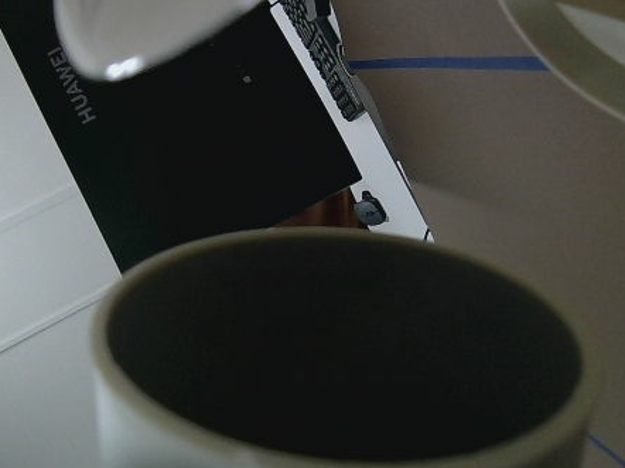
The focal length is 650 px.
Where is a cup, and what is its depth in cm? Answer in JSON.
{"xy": [291, 372], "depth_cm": 15.0}
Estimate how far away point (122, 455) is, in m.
0.092
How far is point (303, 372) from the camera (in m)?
0.150
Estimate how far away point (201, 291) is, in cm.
14.0
